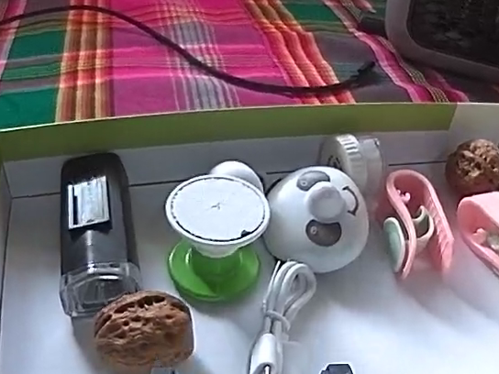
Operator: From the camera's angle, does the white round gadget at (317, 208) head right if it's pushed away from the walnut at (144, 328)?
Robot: Yes
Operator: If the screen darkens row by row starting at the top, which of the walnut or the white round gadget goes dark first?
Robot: The white round gadget
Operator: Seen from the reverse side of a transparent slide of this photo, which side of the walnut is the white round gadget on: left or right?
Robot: Left
